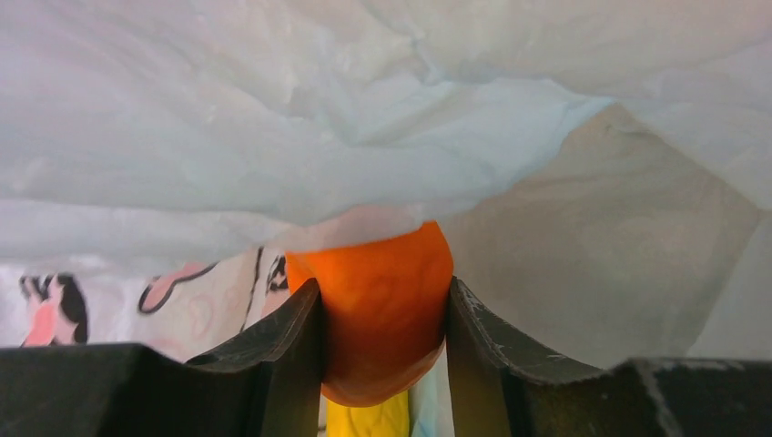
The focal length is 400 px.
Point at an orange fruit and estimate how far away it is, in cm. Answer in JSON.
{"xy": [382, 305], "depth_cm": 11.5}
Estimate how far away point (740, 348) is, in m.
0.124
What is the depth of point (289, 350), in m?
0.081
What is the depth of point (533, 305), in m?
0.176
